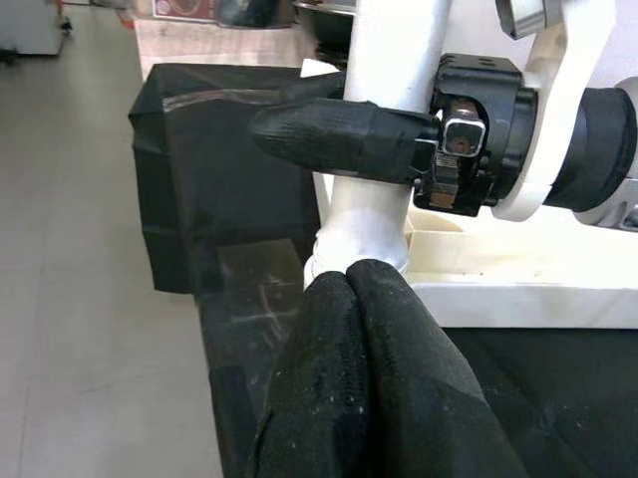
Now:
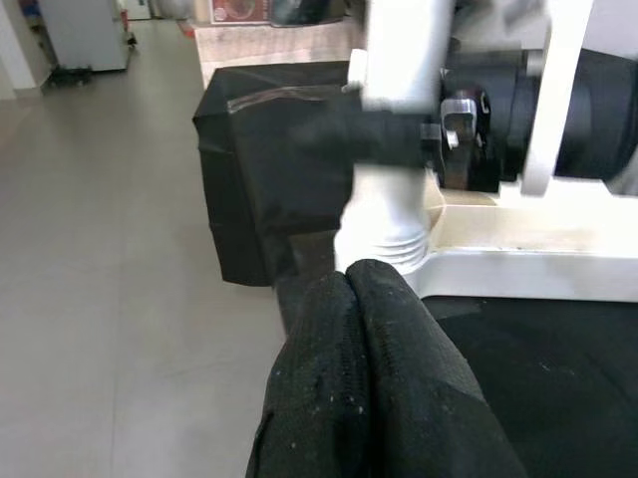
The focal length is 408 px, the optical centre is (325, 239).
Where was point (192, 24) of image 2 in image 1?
[133, 15]
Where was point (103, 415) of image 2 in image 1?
[7, 437]
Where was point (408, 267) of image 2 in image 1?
hidden
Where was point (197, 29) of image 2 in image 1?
[138, 20]
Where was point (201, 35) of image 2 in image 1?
[142, 27]
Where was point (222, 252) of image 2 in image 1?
[155, 257]
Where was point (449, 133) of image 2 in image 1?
moved
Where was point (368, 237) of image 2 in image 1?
moved
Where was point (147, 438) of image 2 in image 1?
[59, 460]
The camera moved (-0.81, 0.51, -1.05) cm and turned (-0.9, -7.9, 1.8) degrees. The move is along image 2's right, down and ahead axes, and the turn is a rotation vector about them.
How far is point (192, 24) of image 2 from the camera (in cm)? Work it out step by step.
In image 1: (133, 15)
Lens distortion: small
Without the rotation = (133, 15) rotated by (0.9, 7.9, -1.8) degrees = (190, 24)
Parallax in x = 190 - 192 = -2 px, too small to triangulate
Depth by eye ~ 107.5 cm
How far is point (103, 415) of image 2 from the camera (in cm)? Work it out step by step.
In image 1: (7, 437)
Lens distortion: small
Without the rotation = (7, 437) rotated by (0.9, 7.9, -1.8) degrees = (96, 420)
Parallax in x = 96 - 103 = -7 px, too small to triangulate
Depth by eye ~ 85.9 cm
